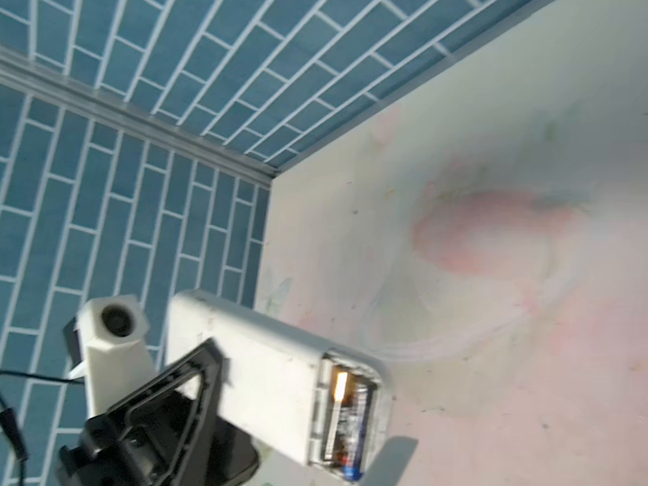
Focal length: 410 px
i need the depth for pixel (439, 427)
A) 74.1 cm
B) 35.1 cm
B
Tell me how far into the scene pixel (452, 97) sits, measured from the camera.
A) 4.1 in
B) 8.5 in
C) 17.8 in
C
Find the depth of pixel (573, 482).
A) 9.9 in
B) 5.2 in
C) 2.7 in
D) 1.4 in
A
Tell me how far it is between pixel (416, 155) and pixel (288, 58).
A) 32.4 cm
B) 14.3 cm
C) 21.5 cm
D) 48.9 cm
C
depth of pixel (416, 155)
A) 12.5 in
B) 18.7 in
B
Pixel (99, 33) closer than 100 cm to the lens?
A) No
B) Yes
B
